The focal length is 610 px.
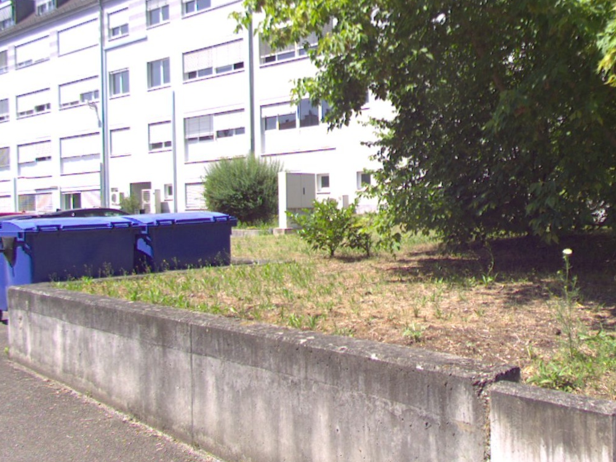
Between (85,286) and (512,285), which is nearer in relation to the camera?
(512,285)

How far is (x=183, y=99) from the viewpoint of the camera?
3030 cm

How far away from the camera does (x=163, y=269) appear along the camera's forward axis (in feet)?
24.7

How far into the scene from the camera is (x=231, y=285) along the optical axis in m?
5.72

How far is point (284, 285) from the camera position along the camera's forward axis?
541cm

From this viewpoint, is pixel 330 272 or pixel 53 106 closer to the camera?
pixel 330 272

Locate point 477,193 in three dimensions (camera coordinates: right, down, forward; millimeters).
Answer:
(1724, -365, 6049)

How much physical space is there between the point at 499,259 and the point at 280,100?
20.2m

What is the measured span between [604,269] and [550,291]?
65.7 inches

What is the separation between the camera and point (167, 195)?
31708 mm

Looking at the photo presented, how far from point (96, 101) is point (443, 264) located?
37924 mm

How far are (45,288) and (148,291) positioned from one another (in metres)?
1.21

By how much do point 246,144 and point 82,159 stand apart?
13.7 meters

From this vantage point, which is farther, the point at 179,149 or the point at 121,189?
the point at 121,189

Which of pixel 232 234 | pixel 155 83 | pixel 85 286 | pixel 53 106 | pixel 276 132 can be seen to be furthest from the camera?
pixel 53 106

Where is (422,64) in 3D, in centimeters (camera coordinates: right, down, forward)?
(109, -153, 568)

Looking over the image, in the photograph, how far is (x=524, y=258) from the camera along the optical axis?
6904mm

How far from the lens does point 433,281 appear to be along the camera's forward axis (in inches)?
198

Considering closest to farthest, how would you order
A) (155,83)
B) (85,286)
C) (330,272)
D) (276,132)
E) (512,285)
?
(512,285) < (85,286) < (330,272) < (276,132) < (155,83)

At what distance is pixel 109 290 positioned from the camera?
18.4 feet

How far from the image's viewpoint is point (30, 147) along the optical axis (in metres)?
40.6

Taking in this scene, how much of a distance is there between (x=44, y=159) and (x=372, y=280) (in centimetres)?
3786

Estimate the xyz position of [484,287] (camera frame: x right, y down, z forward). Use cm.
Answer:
(140, 44, 474)
